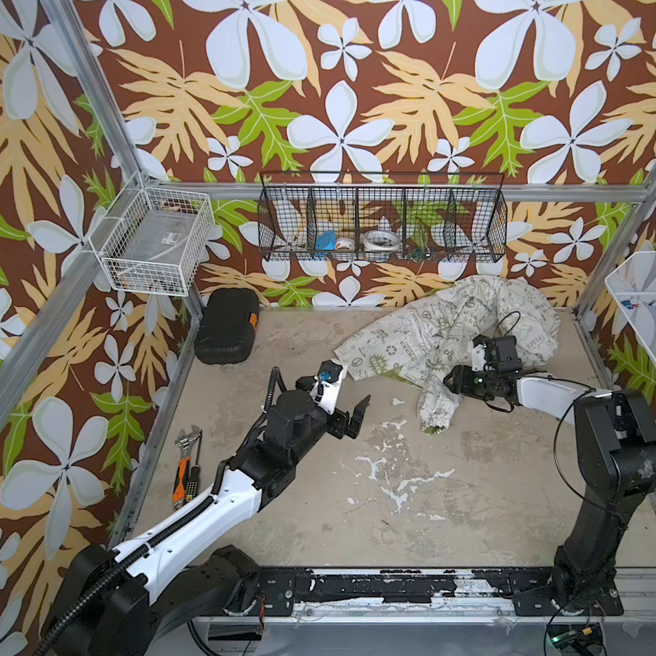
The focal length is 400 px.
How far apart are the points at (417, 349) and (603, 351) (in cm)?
56.3
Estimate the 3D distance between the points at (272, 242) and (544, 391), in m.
0.711
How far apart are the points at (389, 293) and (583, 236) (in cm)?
55.1
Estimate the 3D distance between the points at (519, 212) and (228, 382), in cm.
87.5
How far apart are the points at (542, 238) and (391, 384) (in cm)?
56.4
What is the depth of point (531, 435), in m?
0.970
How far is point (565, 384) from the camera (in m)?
0.652
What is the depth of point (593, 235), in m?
1.070
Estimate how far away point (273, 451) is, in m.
0.621
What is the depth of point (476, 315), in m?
1.126
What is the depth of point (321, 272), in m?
1.172
